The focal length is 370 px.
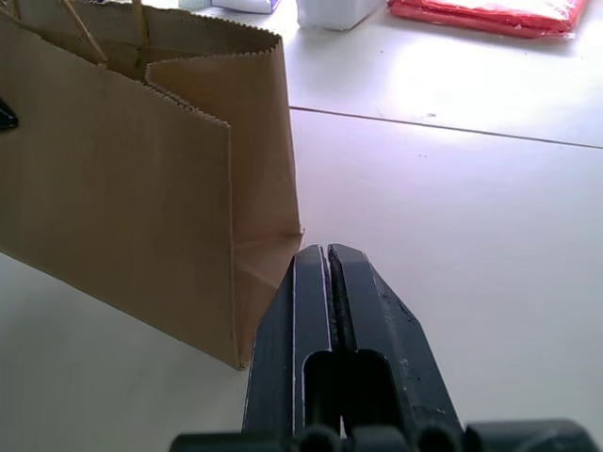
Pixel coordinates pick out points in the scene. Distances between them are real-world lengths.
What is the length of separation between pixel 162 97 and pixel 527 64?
39.1cm

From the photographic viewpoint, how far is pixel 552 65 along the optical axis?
36.0 cm

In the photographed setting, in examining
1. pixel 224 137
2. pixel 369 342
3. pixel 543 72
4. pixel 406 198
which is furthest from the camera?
pixel 543 72

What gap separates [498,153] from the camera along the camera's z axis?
0.279 m

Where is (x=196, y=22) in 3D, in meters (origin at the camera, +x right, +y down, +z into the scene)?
(-0.036, -0.074, 0.132)

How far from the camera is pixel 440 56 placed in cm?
38.6

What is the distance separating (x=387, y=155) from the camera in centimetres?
28.6

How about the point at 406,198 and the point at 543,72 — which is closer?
the point at 406,198

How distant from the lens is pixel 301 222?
245 mm

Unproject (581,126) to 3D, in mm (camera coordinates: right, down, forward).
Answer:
(227, -81, 293)

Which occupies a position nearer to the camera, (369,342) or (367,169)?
(369,342)

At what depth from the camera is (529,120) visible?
0.303 metres

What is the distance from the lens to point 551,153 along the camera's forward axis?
27.5 centimetres

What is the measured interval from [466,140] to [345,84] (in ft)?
0.442

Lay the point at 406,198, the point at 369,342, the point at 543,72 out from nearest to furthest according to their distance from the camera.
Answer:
the point at 369,342
the point at 406,198
the point at 543,72

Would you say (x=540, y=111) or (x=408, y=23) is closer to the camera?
(x=540, y=111)

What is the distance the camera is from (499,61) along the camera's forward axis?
373 millimetres

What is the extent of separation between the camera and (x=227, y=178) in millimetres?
108

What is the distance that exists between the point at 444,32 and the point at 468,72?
9.1cm

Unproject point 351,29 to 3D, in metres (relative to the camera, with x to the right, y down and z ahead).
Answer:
(0.066, -0.239, 0.444)

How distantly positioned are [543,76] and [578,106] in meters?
0.056

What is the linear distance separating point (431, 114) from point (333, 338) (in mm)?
299

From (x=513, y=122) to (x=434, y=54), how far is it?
0.137m
